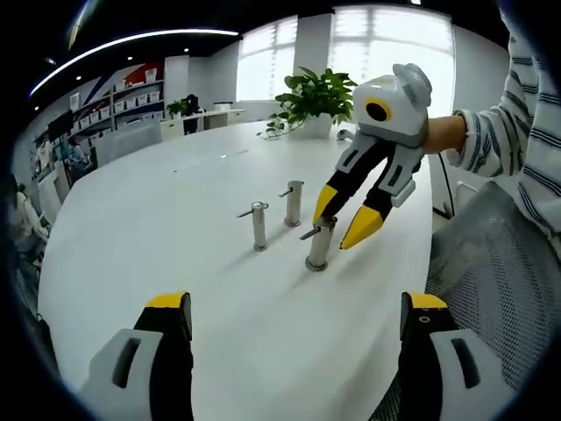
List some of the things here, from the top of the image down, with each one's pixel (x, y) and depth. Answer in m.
- green potted plant: [316, 103]; 0.700 m
- green potted plant: [174, 109]; 2.297 m
- silver metal cylinder: [294, 198]; 0.251 m
- silver metal cylinder: [258, 208]; 0.197 m
- silver metal cylinder: [316, 260]; 0.204 m

